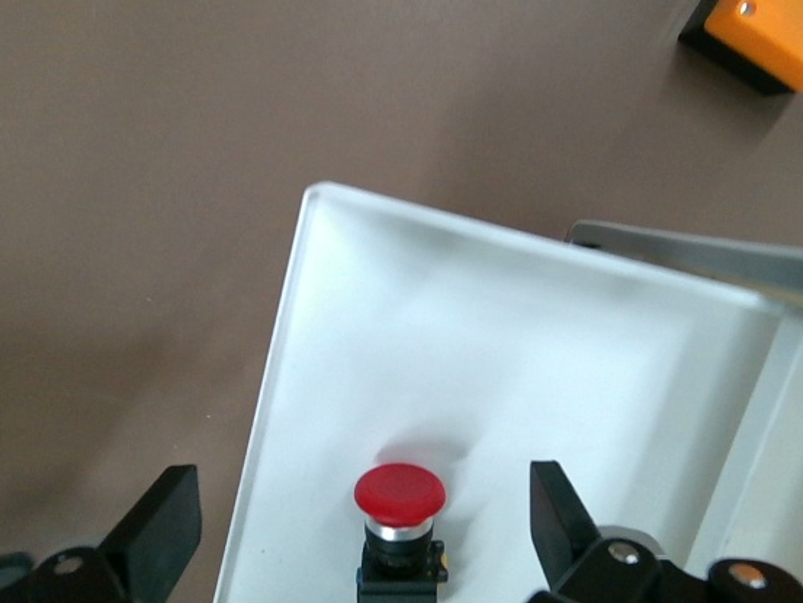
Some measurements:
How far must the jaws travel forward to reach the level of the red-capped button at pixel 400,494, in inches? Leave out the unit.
2.6
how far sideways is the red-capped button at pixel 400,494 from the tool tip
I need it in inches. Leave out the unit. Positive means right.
0.4
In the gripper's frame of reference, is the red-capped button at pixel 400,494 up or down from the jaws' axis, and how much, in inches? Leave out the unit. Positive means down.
1.7
